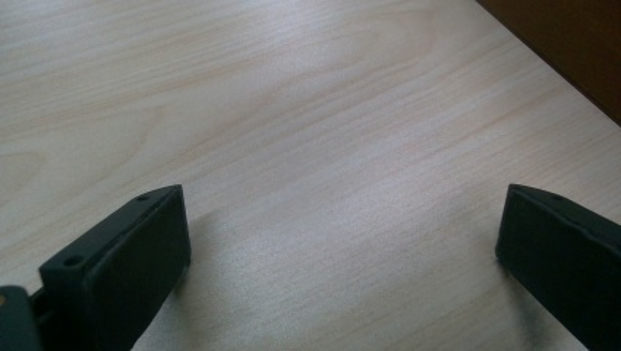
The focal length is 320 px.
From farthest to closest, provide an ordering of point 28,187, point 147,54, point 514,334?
point 147,54, point 28,187, point 514,334

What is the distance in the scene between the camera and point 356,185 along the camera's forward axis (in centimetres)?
10.8

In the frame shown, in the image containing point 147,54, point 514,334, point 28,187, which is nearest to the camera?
point 514,334

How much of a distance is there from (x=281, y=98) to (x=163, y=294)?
3.23 inches

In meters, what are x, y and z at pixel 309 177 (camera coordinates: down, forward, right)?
(0.001, 0.110, 0.000)

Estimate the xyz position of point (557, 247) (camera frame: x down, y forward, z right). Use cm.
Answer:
(1.6, 6.9, 5.4)

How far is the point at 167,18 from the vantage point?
146 millimetres

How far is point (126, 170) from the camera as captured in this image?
0.367 feet

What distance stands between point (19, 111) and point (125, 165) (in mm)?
52

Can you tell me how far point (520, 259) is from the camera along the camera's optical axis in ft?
0.26

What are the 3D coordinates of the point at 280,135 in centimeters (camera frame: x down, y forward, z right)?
(-1.5, 11.8, -1.1)

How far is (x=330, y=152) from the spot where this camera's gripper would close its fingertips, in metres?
0.01

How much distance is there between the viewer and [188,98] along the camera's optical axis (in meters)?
0.12

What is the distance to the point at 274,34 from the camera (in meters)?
0.14

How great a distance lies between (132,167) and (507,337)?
0.426 ft

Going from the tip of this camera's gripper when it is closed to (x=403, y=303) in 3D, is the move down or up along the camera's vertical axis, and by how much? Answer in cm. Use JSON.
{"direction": "down", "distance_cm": 3.1}

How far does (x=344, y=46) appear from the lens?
13.8cm

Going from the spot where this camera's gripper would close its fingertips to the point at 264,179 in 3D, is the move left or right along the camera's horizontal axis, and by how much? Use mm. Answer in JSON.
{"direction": "left", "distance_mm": 26}

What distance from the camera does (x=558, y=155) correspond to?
4.45 inches

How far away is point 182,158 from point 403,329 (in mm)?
91

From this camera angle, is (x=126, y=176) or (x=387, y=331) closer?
(x=387, y=331)

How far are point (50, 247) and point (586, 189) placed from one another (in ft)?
0.58

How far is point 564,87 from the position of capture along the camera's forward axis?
127mm

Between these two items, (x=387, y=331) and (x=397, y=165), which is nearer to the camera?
(x=387, y=331)

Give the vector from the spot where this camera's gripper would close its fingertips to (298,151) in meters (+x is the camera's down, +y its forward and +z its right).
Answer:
(-0.015, 0.002, -0.015)

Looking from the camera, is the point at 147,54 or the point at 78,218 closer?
the point at 78,218

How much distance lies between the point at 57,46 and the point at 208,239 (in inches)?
4.55
